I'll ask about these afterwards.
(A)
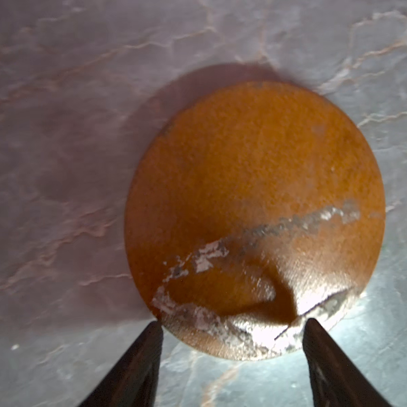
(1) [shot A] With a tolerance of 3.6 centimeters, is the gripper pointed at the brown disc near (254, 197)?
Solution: No.
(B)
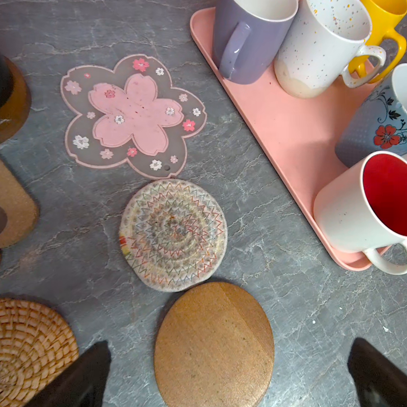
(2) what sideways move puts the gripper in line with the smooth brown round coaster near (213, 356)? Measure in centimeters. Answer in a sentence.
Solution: The left/right gap between the gripper fingers and the smooth brown round coaster near (213, 356) measures 1.3 centimeters left.
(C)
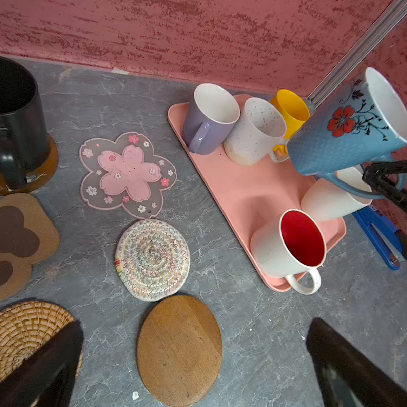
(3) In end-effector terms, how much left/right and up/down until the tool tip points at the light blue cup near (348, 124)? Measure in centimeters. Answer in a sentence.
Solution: Getting the TCP in line with the light blue cup near (348, 124) takes 15.2 centimeters right and 5.1 centimeters up.
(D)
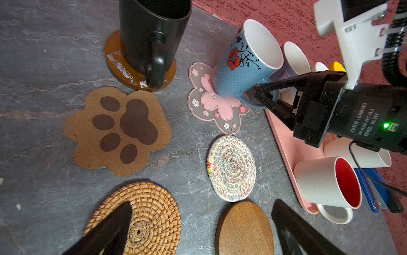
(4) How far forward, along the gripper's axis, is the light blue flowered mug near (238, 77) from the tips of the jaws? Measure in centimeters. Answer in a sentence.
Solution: Along the gripper's pointing direction, the light blue flowered mug near (238, 77) lies ahead of the fingertips by 16.7 centimeters.
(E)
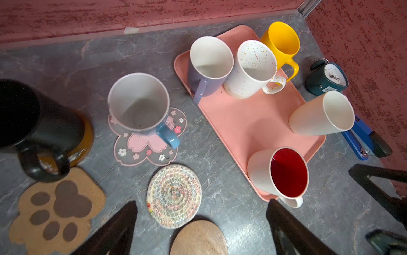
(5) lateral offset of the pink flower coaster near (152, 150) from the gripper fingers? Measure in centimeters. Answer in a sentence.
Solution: The lateral move that lines the hand up with the pink flower coaster near (152, 150) is 9.9 centimeters left.
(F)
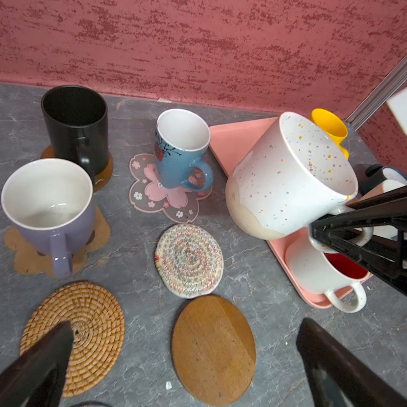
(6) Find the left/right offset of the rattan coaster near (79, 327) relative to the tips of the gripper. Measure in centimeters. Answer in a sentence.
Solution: I need to move sideways to line up with the rattan coaster near (79, 327), and the move is 11.9 centimeters left.
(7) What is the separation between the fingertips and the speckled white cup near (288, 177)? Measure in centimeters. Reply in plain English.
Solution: Straight-line range from the fingertips to the speckled white cup near (288, 177): 13.7 centimeters.
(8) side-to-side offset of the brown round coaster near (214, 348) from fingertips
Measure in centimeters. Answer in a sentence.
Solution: Seen from the wrist camera, the brown round coaster near (214, 348) is offset from the fingertips by 3.7 centimeters right.
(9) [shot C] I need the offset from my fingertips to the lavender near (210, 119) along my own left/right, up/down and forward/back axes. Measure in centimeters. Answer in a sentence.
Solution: For the tool tip to get to the lavender near (210, 119), move it 2.8 centimeters right, 3.4 centimeters up and 31.6 centimeters forward.
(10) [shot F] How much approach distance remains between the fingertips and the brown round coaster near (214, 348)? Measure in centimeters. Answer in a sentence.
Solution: Along the gripper's pointing direction, the brown round coaster near (214, 348) lies ahead of the fingertips by 11.4 centimeters.
